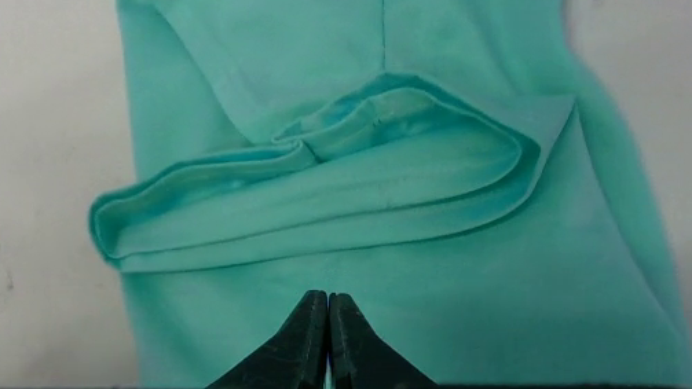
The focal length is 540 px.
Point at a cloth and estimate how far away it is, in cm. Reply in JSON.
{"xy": [369, 116], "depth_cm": 20.7}
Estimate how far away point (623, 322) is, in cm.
19.4
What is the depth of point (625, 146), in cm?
20.7
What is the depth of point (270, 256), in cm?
23.5
